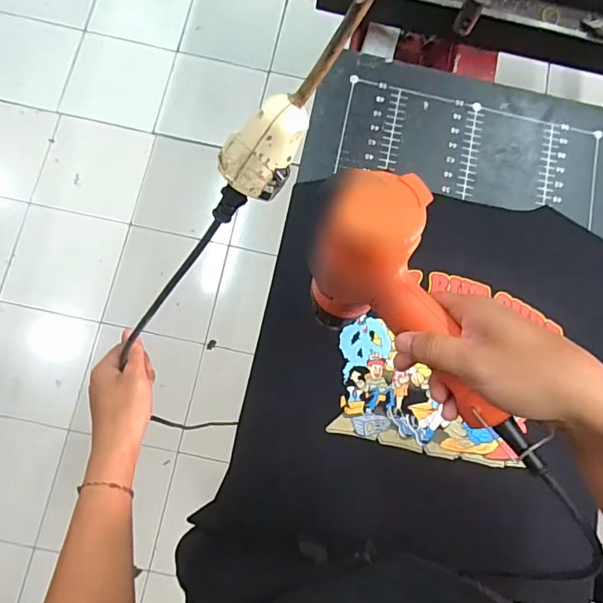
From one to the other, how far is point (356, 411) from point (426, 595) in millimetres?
216

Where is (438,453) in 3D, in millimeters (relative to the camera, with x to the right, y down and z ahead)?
(150, 167, 518)

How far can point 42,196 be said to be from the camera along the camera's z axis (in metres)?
1.47

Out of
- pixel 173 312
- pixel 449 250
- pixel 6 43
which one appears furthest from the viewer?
pixel 6 43

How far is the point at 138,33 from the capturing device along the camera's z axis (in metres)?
1.61

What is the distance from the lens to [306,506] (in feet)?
1.59

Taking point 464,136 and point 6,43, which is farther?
point 6,43

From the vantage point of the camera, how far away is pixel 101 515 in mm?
395

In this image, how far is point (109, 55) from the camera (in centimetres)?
159.0

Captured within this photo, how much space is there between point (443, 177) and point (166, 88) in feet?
4.23

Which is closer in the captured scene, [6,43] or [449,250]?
[449,250]

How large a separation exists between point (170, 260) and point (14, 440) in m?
0.72

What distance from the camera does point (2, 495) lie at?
4.593ft

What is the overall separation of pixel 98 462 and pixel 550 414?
0.36 m

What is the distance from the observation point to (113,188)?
1.48 metres

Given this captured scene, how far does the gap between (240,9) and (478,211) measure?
1.45 m

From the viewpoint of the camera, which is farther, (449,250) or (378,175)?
(449,250)

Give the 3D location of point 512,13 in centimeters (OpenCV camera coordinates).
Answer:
(28.4, -38.8, 63.4)

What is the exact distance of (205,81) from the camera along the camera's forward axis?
5.191 feet

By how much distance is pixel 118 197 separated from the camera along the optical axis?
148.0 cm

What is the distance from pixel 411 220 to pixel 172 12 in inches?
66.32

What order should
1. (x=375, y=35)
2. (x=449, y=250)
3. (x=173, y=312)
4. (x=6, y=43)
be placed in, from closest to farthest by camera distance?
(x=449, y=250)
(x=375, y=35)
(x=173, y=312)
(x=6, y=43)

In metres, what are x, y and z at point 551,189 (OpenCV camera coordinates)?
(0.313, -0.141, 0.590)
